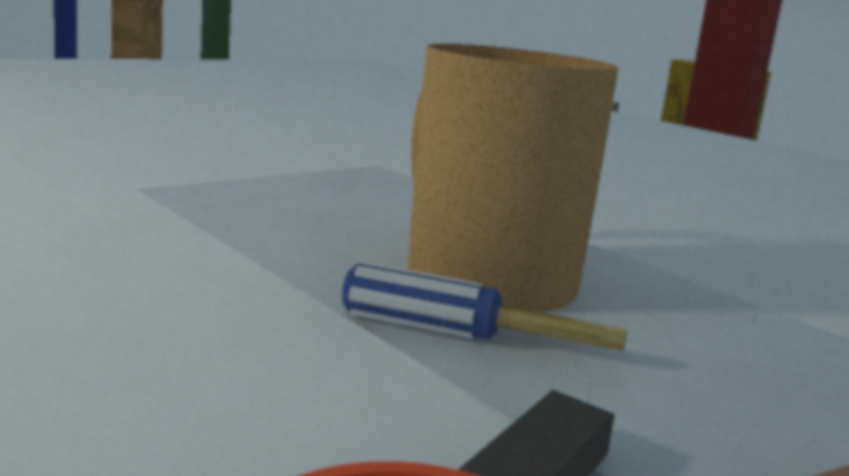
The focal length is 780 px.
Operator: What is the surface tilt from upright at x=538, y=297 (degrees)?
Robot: 2
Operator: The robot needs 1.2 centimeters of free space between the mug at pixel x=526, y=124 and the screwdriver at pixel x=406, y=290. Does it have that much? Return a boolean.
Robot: True
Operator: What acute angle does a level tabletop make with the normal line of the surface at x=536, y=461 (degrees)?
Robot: 90
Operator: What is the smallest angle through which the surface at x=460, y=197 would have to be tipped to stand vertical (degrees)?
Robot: 1
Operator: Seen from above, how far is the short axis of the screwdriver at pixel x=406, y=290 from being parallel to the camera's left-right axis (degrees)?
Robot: 77
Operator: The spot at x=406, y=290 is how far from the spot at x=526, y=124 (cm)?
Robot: 9.4
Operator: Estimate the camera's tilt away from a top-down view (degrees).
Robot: 72
